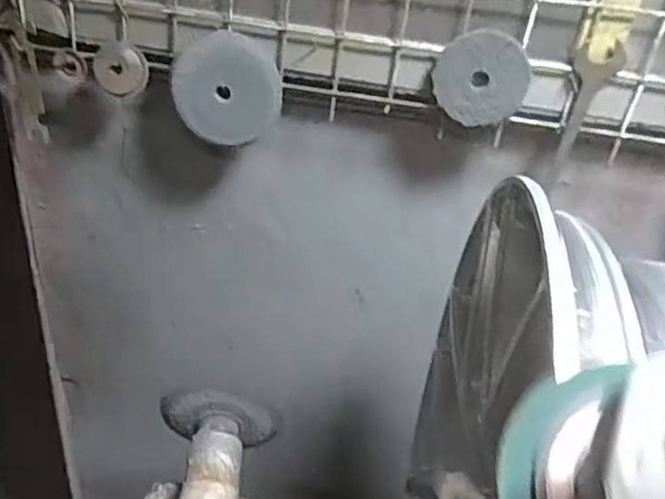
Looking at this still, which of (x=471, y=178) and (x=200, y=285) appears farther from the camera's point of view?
(x=200, y=285)

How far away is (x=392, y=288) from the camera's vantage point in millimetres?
780

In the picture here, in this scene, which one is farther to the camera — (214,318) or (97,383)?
(97,383)

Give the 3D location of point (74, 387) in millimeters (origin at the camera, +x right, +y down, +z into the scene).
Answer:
(-373, 200, 925)

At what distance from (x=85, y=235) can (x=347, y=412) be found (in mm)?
392

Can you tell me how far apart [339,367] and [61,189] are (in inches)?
15.75

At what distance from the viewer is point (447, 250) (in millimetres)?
736

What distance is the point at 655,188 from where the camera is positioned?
2.218ft

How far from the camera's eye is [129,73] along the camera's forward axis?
0.616 m

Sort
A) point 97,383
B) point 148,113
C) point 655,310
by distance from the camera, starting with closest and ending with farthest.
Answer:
point 655,310 < point 148,113 < point 97,383

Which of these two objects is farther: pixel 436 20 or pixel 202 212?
pixel 202 212

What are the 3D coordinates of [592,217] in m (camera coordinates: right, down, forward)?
(0.270, -0.033, 0.697)

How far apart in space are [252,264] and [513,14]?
39.7cm

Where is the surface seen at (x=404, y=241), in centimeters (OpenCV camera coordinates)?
(8.1, -0.9, 74.8)

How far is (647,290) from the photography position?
0.370m

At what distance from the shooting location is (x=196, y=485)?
0.665 m

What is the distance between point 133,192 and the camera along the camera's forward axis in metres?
0.745

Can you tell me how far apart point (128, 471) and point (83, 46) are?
62.6cm

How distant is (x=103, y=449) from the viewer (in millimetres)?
959

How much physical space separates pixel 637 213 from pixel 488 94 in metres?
0.226

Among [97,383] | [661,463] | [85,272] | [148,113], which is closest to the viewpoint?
[661,463]

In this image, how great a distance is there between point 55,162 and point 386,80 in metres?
0.388

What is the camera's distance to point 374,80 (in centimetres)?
61.2
